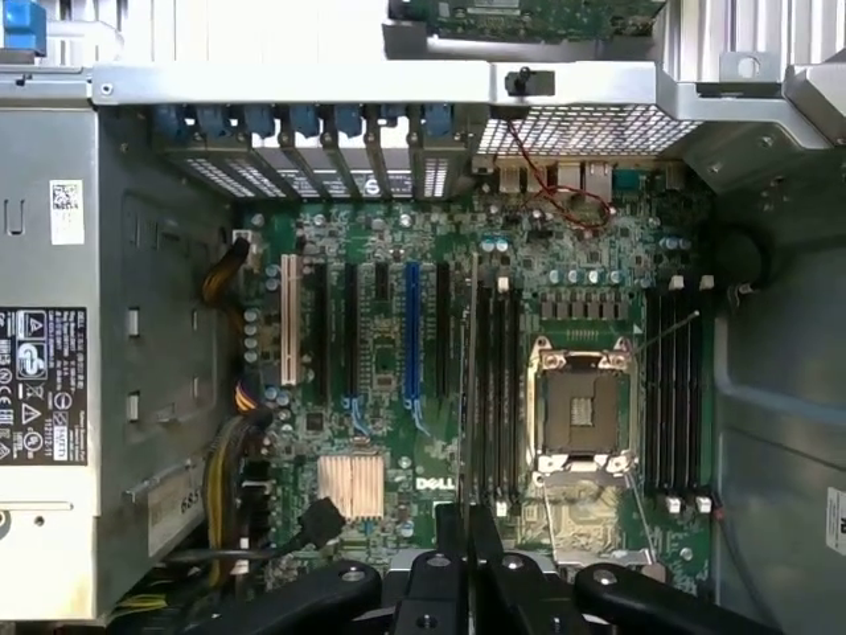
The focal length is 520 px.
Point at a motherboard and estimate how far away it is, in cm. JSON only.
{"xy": [389, 334], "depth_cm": 35.8}
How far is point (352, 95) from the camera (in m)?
0.204
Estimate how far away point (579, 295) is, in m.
0.358
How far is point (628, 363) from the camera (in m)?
0.357
